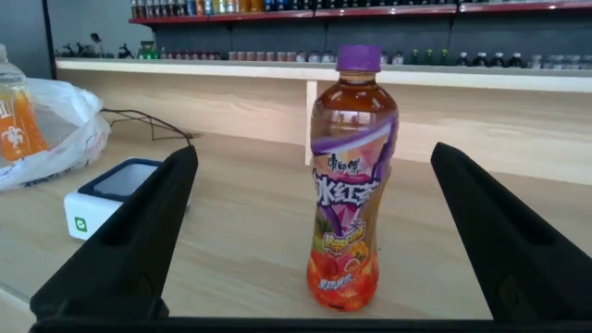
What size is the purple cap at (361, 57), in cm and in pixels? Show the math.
Actual size: about 2.6 cm
Opposite edges: (339, 57), (379, 58)
Size in pixels = sqrt((379 - 339)^2 + (58 - 57)^2) = 40 px
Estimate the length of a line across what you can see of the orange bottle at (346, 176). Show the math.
Actual size: about 5.5 cm
Opposite edges: (314, 176), (388, 178)
Size in pixels = sqrt((388 - 314)^2 + (178 - 176)^2) = 74 px
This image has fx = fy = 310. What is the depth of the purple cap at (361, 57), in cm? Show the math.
Distance from the camera = focal length * actual size / size in pixels = 310 * 2.6 / 40 = 20.1 cm
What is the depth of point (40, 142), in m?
0.616
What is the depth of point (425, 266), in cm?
32.7
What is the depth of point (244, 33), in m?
2.266
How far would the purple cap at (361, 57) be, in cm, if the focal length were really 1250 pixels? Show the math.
Distance from the camera = focal length * actual size / size in pixels = 1250 * 2.6 / 40 = 81.2 cm
